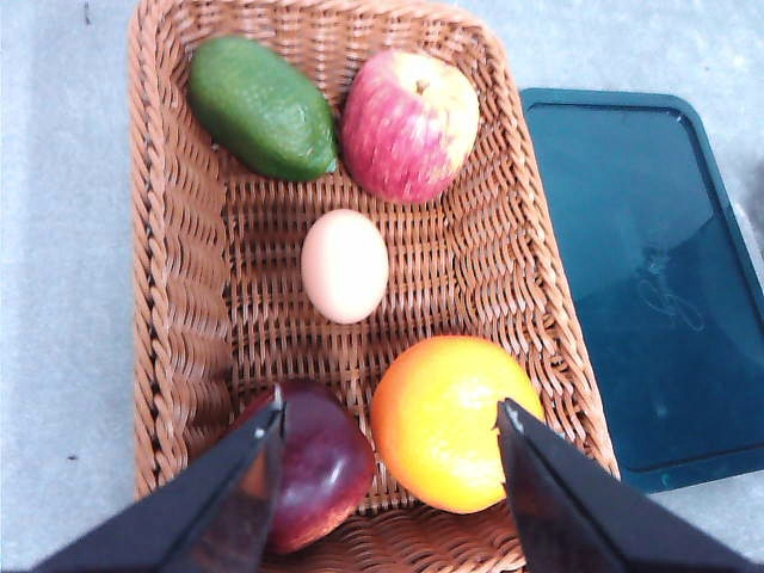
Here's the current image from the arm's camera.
Is a left pan the correct fix for the green fruit at (258, 106) being off-centre?
(A) no
(B) yes
(B) yes
Sweeping your gaze from the left side of the picture, which of the apple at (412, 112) or the green fruit at (258, 106) would you notice later?
(A) the apple
(B) the green fruit
(A) the apple
After a quarter turn clockwise of the image, which of the egg at (343, 259) or the apple lies closer to the right edge?
(A) the egg
(B) the apple
(B) the apple
If objects were handed over in order from the top of the image to the bottom, which of the egg at (343, 259) or the apple would be handed over last?
(A) the egg
(B) the apple
(A) the egg
